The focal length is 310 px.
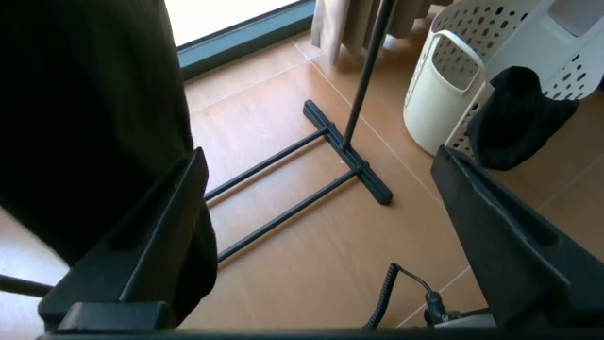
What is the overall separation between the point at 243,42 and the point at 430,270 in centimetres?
92.8

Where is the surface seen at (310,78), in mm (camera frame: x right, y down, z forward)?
(41, -322, 1081)

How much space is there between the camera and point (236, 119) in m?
0.987

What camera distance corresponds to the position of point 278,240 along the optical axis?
0.795 meters

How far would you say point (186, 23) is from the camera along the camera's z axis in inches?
41.30

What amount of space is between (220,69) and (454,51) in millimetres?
785

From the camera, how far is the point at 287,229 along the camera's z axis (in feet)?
2.660

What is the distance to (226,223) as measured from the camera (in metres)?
0.819

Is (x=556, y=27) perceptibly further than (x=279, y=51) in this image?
No

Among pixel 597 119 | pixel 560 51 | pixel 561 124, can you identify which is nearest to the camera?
pixel 561 124

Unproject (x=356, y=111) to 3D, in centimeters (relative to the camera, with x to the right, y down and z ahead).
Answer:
(14.5, -14.8, 77.6)

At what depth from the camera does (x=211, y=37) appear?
110.2 centimetres

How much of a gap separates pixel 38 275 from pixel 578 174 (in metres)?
1.510

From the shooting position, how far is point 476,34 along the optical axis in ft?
3.032

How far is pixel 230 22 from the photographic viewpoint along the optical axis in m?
1.118

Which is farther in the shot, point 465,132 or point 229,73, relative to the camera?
point 229,73

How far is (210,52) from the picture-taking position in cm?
105.8

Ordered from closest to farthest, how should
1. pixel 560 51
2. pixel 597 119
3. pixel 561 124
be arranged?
pixel 561 124 < pixel 560 51 < pixel 597 119

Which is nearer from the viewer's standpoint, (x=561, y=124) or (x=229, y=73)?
(x=561, y=124)

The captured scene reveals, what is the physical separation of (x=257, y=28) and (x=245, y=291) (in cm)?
89.0

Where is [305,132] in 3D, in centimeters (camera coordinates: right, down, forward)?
(2.1, -11.8, 95.8)

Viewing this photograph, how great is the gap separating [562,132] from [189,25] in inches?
51.79

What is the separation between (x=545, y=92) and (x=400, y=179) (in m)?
0.481
